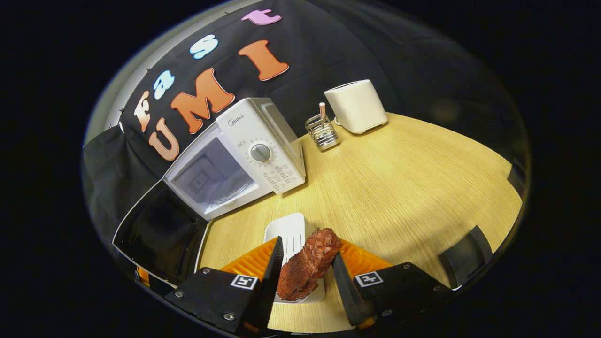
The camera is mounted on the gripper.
- Is the gap between the camera and the microwave seen at 256,149 smaller than 460 mm? Return JSON.
- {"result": true}
- Give the 3D distance separating the steak seen at 307,267 and the toaster seen at 356,111. I need it in mm. Return JSON.
- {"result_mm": 395}
- The steak seen at 307,267 or the toaster seen at 356,111: which one is nearer the camera? Return JSON.
- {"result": "steak"}
